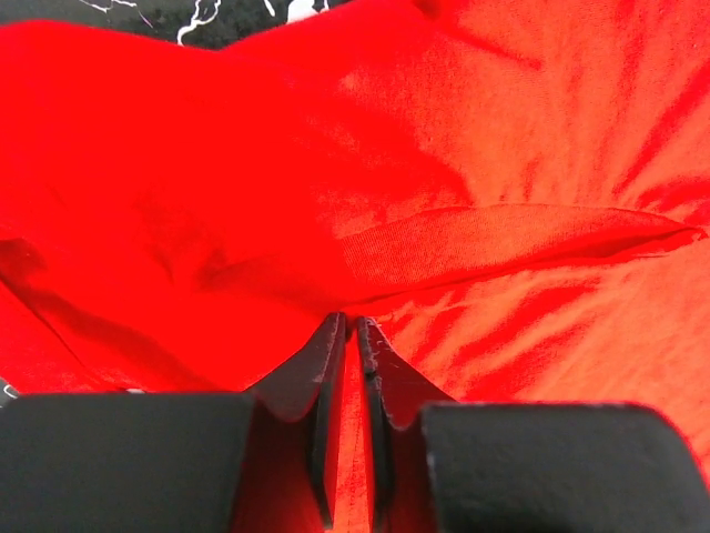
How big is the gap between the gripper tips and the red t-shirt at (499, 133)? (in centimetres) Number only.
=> 8.3
